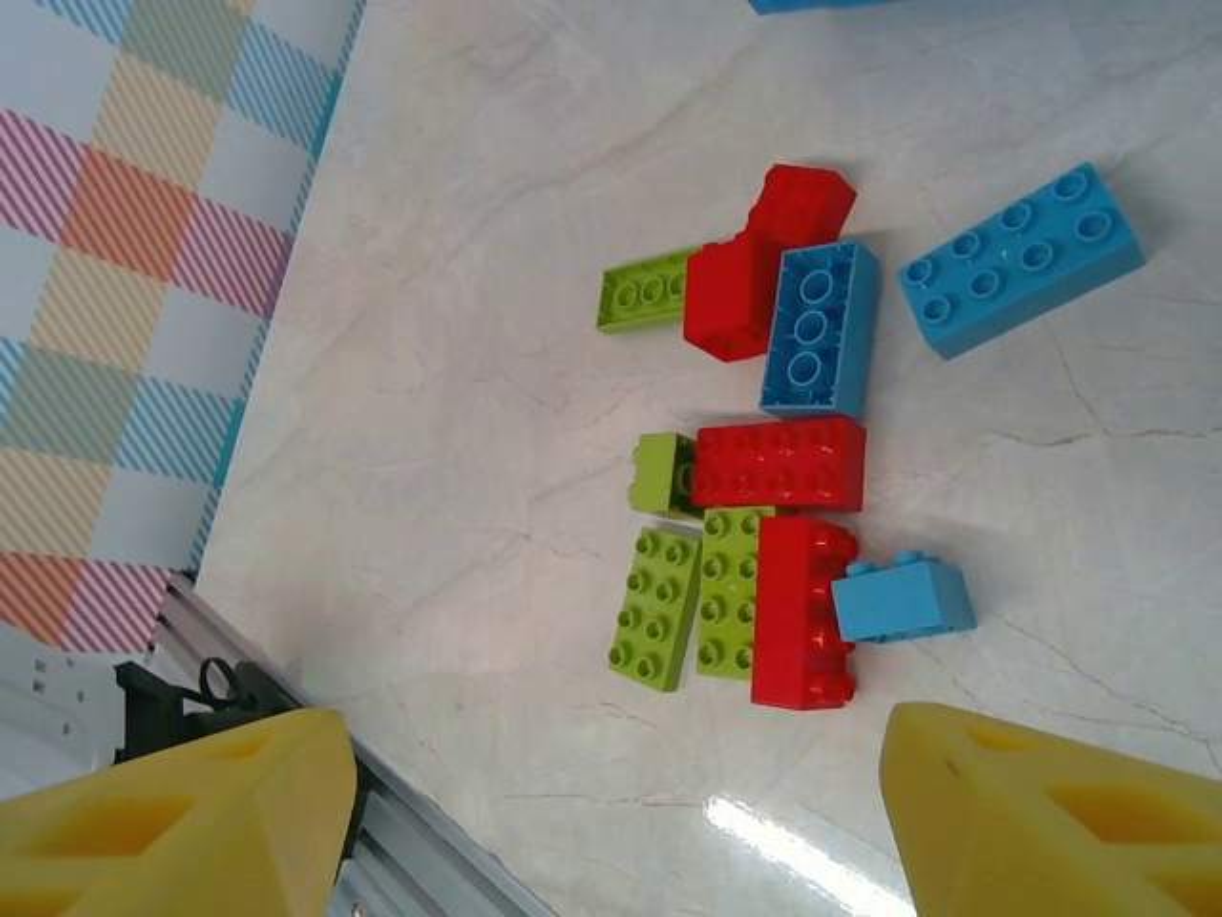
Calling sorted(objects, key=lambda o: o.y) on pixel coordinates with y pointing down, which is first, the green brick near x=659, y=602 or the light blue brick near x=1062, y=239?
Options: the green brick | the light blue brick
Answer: the light blue brick
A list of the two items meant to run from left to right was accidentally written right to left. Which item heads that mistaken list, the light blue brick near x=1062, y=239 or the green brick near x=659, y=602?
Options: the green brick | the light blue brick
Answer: the light blue brick
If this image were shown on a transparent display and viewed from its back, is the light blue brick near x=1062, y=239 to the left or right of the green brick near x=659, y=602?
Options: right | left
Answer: left
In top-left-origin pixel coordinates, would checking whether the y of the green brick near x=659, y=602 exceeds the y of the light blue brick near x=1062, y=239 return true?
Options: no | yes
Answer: yes
